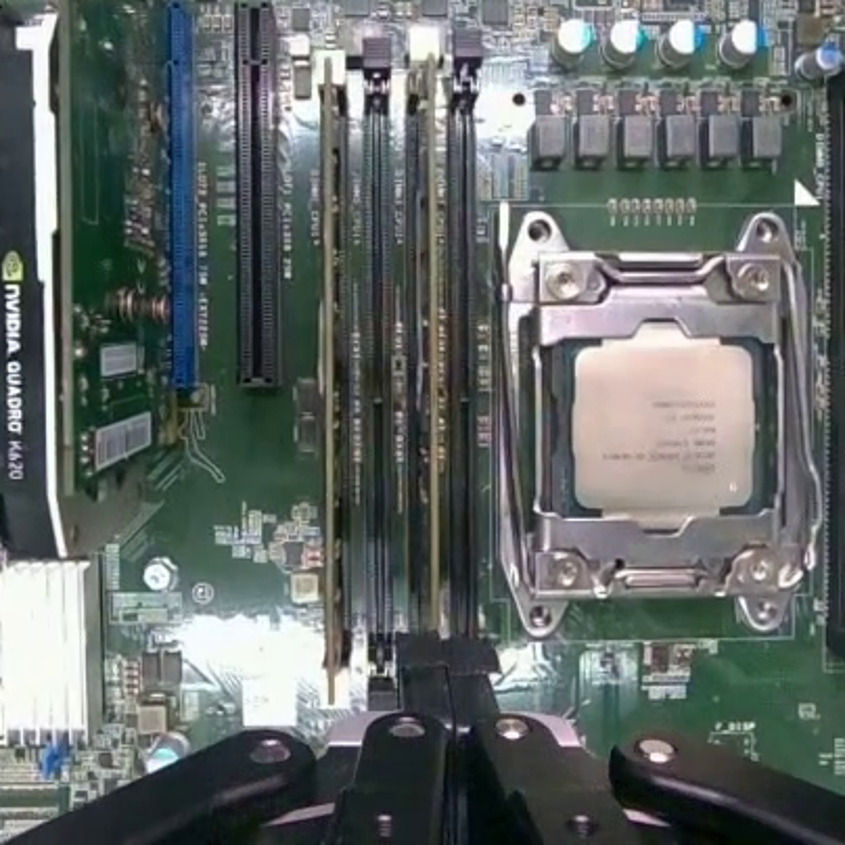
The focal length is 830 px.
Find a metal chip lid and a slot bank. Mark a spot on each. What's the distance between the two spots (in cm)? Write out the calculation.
Metal chip lid: pixel (659, 429), depth ≈ 19.6 cm
Slot bank: pixel (394, 344), depth ≈ 20.0 cm
Gap in the image plane ≈ 6.6 cm
Depth gap = 20.0 - 19.6 = 0.4 cm
Total distance = sqrt(gap in the image plane^2 + depth gap^2) = sqrt(6.6^2 + 0.4^2) = 6.6 cm
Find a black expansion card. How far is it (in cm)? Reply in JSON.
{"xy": [26, 283], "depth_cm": 13.1}
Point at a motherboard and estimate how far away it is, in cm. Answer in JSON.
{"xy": [224, 576], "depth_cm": 20.2}
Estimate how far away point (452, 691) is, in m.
0.14
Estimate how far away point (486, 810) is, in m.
0.10
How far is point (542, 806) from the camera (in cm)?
9.2
